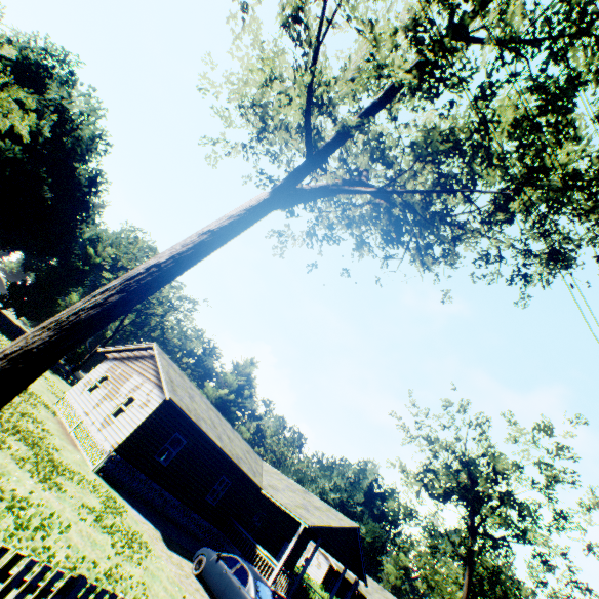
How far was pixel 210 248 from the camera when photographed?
691 cm

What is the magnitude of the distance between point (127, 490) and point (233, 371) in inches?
2108

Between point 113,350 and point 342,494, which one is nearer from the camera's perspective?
point 113,350

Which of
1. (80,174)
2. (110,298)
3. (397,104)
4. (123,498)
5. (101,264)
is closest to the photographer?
(110,298)

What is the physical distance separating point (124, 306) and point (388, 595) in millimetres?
56429

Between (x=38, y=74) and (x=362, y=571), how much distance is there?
274 feet

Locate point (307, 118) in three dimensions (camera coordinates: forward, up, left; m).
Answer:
(8.15, 4.49, -0.20)

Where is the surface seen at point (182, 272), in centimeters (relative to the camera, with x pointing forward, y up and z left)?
(658, 54, 233)

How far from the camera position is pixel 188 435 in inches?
753

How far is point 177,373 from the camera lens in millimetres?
22137

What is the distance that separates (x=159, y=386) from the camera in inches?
751

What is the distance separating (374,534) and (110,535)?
58.1 meters

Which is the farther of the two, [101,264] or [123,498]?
[101,264]

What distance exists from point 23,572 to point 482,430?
3368cm

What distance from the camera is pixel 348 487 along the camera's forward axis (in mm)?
66931

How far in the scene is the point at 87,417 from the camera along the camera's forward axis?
19.6 meters

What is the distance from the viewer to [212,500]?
2341cm

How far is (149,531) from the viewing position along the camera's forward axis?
1420cm

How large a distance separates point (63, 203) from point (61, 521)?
58.1 m

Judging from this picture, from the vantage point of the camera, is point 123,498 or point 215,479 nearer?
point 123,498

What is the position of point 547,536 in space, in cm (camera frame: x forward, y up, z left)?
(2203, -1615, -1687)

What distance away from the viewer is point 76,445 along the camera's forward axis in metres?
17.7

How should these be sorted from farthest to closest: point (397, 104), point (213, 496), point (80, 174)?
point (80, 174) > point (213, 496) > point (397, 104)
